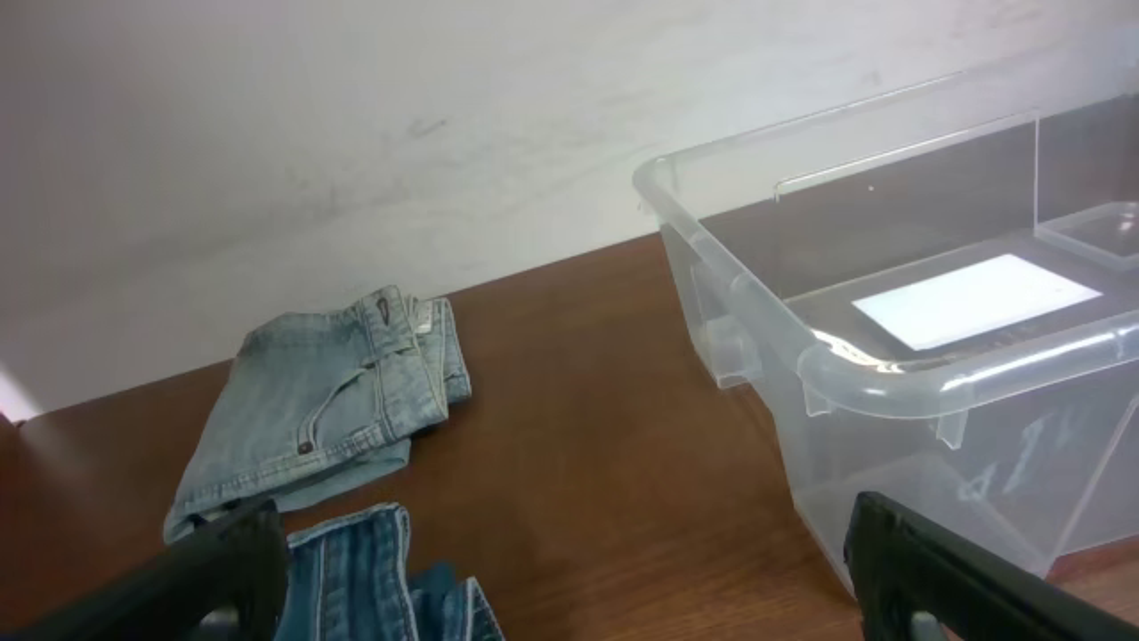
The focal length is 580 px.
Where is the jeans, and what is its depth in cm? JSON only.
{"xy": [349, 376], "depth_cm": 47.2}
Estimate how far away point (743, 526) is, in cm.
29.0
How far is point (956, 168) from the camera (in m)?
0.413
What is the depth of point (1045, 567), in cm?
23.1
